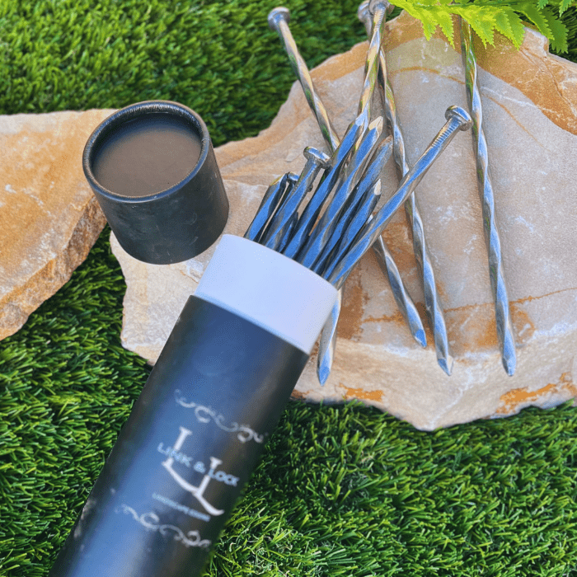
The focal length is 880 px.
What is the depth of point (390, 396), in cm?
50.5
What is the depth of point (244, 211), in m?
0.50
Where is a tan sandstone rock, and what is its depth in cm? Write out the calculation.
Pixel: (448, 225)
Opposite edges: (152, 360), (574, 139)
Size in pixels = √((574 - 152)² + (360 - 139)²) = 476 px
Physical size ≈ 26.8 cm
Distance from the camera = focal length × physical size / size in pixels = 880 × 26.8 / 476 = 49.5 cm
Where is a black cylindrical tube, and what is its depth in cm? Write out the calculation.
Pixel: (184, 450)
Opposite edges: (107, 576), (258, 326)
Size in pixels = √((258 - 107)² + (576 - 326)²) = 292 px
Physical size ≈ 13.1 cm
Distance from the camera = focal length × physical size / size in pixels = 880 × 13.1 / 292 = 39.5 cm
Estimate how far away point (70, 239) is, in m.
0.51
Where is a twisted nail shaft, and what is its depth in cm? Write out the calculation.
Pixel: (488, 204)
Opposite edges: (463, 21), (510, 375)
Size in pixels = √((510 - 463)² + (375 - 21)²) = 357 px
Physical size ≈ 19.0 cm
Distance from the camera = focal length × physical size / size in pixels = 880 × 19.0 / 357 = 46.8 cm
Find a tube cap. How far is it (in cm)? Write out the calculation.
Pixel: (157, 181)
Opposite edges: (127, 107), (188, 257)
Size in pixels = √((188 - 127)² + (257 - 107)²) = 162 px
Physical size ≈ 8.3 cm
Distance from the camera = focal length × physical size / size in pixels = 880 × 8.3 / 162 = 45.1 cm
